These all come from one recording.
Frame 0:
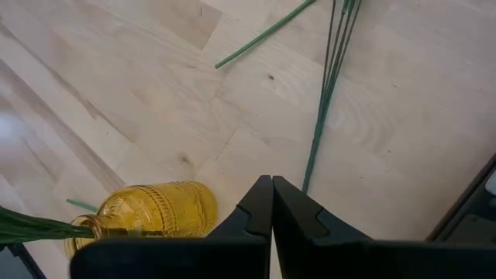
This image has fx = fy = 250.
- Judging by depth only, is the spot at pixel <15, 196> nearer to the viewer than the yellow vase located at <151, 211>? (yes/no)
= No.
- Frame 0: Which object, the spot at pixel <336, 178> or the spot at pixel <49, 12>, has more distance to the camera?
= spot at pixel <49, 12>
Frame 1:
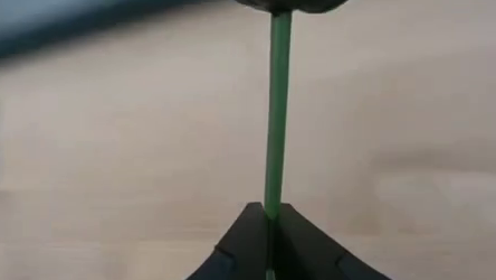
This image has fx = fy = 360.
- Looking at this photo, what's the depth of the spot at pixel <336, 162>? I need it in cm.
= 20.4
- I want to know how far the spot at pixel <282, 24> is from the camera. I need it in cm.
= 8.9
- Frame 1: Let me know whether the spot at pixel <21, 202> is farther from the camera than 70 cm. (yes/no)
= No.
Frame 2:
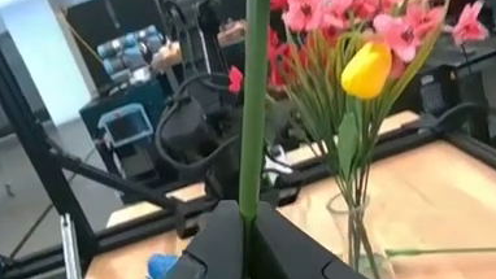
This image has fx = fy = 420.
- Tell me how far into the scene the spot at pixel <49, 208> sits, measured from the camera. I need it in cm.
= 366.7
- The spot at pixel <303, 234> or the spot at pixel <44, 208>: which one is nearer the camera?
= spot at pixel <303, 234>
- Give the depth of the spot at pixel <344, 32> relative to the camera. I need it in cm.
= 34.9
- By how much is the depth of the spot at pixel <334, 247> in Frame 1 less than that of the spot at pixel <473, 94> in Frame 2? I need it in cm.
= 220.2
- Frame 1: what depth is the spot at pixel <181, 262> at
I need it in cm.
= 23.4
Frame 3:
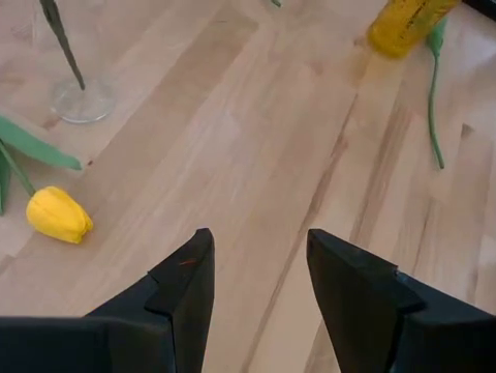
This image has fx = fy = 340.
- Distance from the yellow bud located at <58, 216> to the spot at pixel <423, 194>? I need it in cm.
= 35.4
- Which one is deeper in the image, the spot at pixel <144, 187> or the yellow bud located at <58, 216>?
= spot at pixel <144, 187>
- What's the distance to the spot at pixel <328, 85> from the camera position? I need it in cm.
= 39.3
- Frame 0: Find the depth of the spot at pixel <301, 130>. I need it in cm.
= 24.0
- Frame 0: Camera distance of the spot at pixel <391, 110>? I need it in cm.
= 21.5
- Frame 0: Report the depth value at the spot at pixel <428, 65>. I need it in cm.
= 20.8
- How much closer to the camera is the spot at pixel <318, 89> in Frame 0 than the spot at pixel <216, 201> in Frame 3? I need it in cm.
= 5.9
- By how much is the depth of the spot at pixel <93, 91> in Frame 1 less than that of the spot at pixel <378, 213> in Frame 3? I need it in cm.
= 7.0
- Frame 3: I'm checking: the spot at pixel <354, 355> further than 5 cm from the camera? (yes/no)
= Yes.
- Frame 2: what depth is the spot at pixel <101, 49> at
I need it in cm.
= 275.2
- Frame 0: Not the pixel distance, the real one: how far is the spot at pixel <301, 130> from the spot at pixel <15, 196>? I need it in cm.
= 43.7
